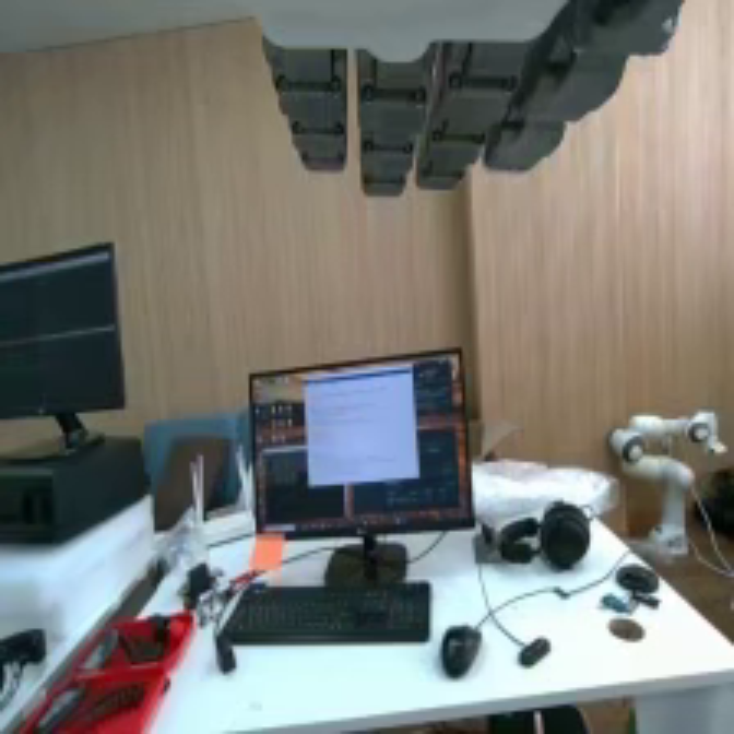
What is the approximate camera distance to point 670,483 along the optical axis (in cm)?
236.8

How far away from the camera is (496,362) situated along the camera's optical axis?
8.339ft

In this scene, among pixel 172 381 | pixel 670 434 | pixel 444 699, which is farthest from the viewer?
pixel 172 381

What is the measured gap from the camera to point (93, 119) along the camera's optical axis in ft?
8.767

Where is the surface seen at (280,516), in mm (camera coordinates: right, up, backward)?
(-229, -284, -1123)

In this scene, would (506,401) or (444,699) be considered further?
(506,401)

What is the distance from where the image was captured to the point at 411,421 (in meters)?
1.082

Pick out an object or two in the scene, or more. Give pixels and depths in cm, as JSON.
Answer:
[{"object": "monitor", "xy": [362, 444], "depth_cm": 109.9}, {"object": "keyboard", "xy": [329, 614], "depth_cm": 94.8}, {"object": "mouse", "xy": [460, 650], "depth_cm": 78.7}, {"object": "white desk", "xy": [335, 670], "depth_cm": 82.3}]

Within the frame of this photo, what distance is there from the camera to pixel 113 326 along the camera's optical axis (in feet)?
3.577

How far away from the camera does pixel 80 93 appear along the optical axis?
2667 mm

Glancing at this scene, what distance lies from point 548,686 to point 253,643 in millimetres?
566

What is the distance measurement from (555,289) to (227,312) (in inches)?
75.50

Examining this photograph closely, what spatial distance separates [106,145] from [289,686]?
9.083 ft

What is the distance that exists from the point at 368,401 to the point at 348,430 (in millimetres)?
73

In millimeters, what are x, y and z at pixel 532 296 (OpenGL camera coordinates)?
(904, 293, -2524)

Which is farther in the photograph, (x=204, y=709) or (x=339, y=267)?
(x=339, y=267)

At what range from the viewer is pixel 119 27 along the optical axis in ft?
8.408

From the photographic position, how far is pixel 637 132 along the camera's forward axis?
99.08 inches
